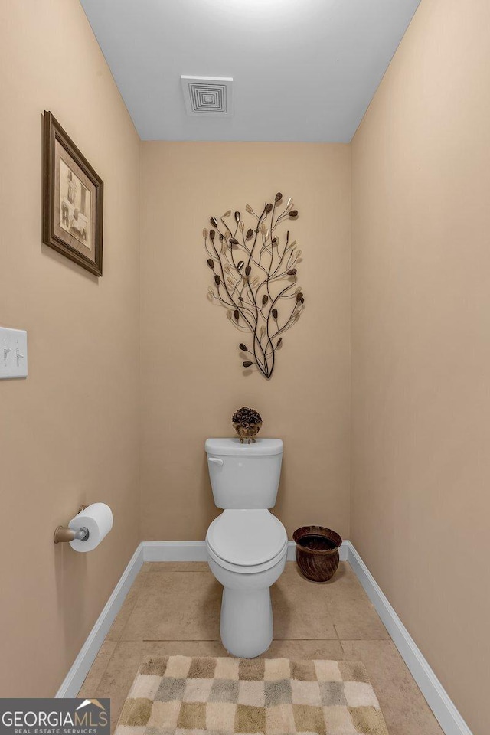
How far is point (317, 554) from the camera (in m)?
2.033
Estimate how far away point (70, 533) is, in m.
1.195
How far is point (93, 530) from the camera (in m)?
1.222
